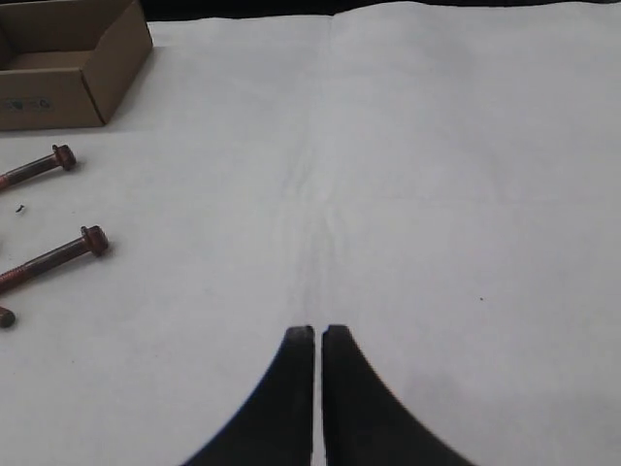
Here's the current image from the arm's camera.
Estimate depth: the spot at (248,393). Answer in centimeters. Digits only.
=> 22.2
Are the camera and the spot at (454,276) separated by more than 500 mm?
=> No.
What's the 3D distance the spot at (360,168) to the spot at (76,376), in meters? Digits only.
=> 0.207
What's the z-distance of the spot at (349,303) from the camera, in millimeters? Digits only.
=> 253
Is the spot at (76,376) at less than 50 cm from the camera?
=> Yes.
